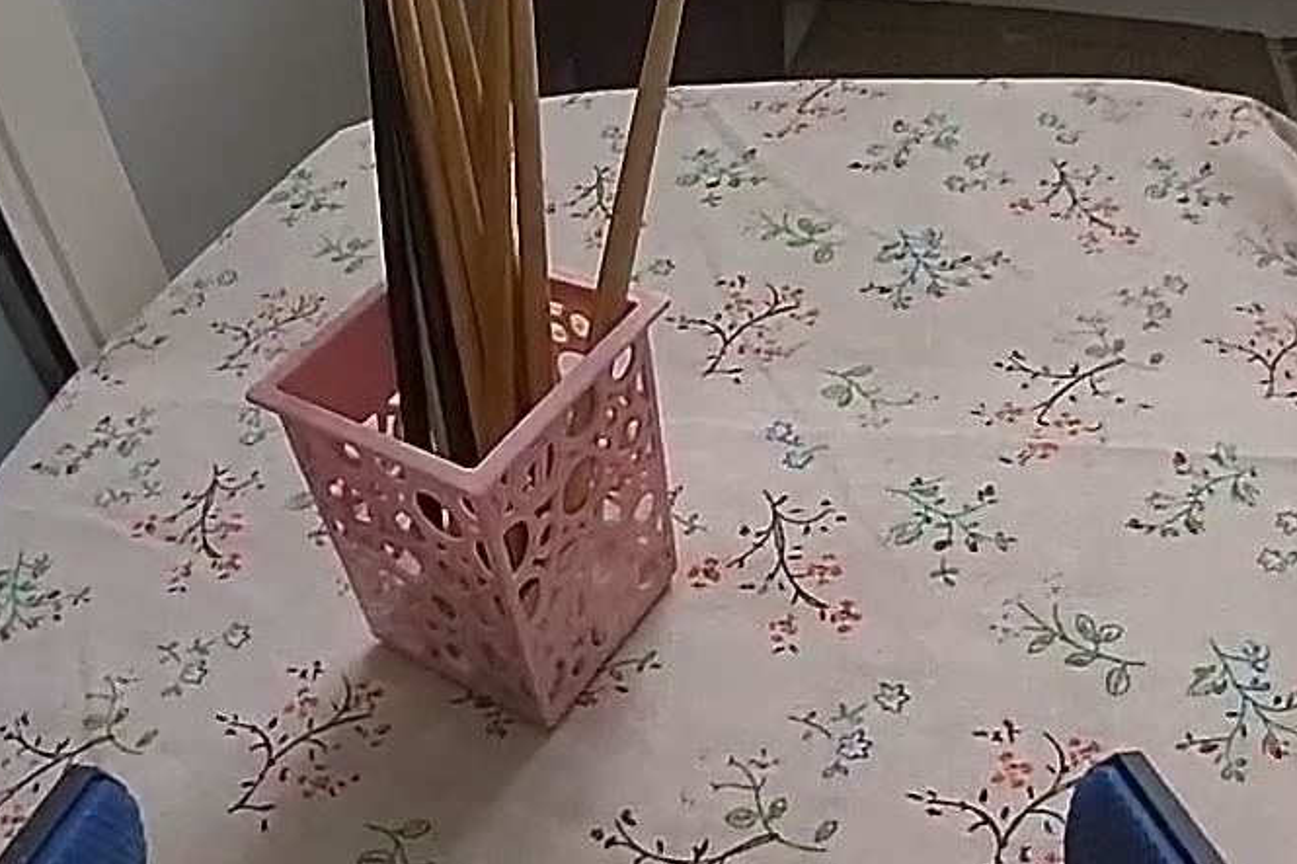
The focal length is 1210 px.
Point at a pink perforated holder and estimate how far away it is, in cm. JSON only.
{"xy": [513, 566], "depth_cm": 28.4}
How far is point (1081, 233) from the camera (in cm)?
44.6
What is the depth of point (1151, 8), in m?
1.101
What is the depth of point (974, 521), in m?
0.356
